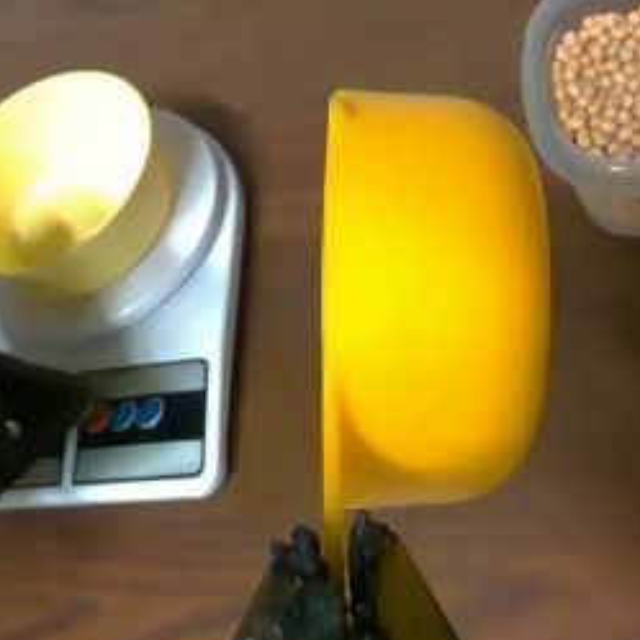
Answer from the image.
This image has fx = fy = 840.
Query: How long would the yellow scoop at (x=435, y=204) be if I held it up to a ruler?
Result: It's about 53 mm long.
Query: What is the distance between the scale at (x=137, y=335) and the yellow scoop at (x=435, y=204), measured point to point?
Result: The distance is about 324 mm.
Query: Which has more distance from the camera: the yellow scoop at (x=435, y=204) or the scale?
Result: The scale sits farther back.
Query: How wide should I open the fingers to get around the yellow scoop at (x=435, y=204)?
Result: That'd be about 27 mm.
